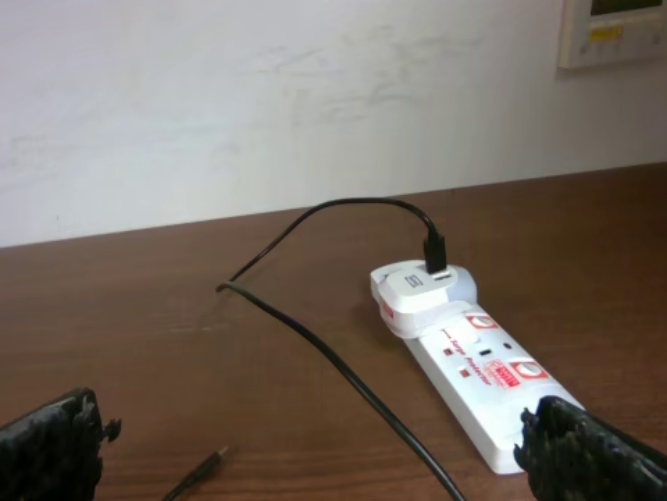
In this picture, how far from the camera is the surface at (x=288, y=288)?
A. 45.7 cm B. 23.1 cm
A
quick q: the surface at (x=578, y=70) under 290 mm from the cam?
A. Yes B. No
B
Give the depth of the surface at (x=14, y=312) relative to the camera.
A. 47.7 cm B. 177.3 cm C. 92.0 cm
A
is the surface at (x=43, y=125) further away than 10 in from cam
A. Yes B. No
A
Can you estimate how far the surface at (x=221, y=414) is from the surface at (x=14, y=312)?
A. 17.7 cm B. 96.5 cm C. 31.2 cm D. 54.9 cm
C
